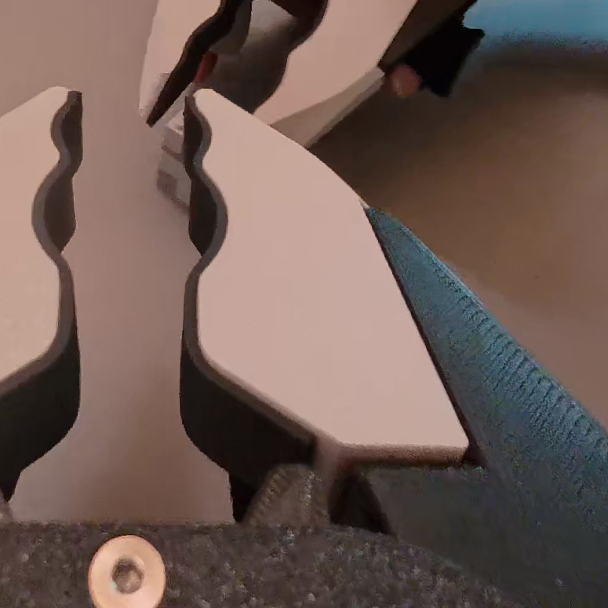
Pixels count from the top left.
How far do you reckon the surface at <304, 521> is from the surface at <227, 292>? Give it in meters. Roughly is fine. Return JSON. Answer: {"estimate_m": 0.03}
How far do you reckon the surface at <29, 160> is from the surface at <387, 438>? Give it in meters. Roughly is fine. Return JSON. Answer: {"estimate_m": 0.06}
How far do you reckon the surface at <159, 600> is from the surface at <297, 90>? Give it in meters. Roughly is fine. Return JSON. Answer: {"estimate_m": 0.16}
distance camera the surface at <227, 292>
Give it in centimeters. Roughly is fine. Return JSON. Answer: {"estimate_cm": 8}
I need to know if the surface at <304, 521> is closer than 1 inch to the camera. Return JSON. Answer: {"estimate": false}
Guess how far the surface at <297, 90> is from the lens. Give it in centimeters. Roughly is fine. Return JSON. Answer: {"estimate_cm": 19}
